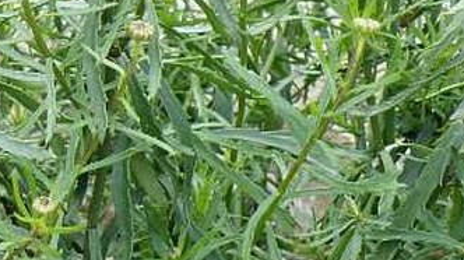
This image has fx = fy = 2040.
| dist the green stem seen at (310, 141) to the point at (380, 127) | 15.5 cm |
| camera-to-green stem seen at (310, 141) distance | 75.5 cm |
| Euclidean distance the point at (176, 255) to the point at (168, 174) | 3.4 cm |
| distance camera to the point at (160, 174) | 85.3 cm |
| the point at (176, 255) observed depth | 84.6 cm |
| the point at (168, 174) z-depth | 84.9 cm |
